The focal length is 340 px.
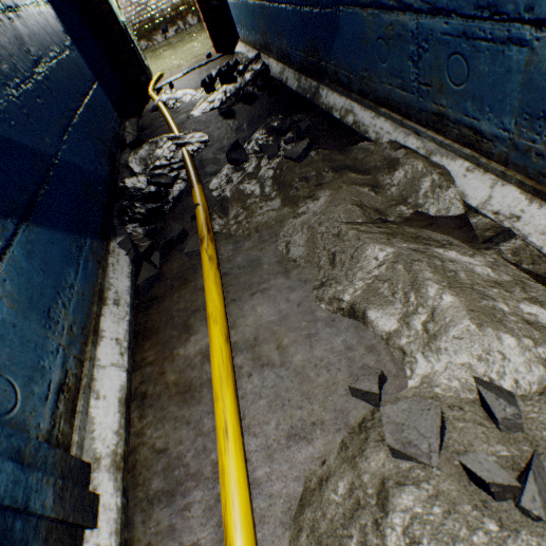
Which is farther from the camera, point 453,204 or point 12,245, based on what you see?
point 453,204

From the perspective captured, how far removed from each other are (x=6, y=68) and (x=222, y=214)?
1324 millimetres

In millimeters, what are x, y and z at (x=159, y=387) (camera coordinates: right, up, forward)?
(-440, -440, 1280)

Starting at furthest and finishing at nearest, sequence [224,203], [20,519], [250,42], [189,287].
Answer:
1. [250,42]
2. [224,203]
3. [189,287]
4. [20,519]

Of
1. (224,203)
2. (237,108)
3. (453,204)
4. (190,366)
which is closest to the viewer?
(190,366)

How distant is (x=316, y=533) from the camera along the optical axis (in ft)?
2.68

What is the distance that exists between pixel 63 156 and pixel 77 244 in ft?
2.07

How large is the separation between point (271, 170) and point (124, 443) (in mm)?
1539

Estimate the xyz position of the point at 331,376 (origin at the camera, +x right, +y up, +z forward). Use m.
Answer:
(0.18, -0.33, 1.11)

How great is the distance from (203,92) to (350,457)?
4.03 m

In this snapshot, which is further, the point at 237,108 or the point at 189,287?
the point at 237,108

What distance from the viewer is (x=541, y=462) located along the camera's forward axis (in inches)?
27.4

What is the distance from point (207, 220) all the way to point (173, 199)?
0.57 metres

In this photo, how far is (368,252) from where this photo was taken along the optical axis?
1.26 m

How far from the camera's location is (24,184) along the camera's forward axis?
1361 millimetres

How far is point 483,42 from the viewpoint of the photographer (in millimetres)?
1110

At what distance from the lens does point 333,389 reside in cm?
108

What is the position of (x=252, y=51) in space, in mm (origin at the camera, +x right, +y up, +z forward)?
(-247, 2601, 3932)

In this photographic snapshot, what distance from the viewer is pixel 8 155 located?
4.39ft

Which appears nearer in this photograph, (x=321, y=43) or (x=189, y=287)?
(x=189, y=287)

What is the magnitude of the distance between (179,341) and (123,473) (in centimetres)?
50

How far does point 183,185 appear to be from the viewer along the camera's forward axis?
7.87 feet

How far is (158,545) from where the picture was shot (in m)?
0.92
